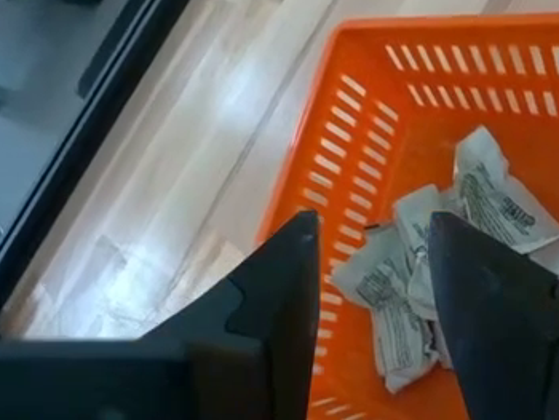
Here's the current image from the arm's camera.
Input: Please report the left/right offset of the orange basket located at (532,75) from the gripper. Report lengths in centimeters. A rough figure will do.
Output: Estimate: 6 cm right.
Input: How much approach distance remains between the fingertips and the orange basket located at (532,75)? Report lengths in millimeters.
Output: It's 82 mm.
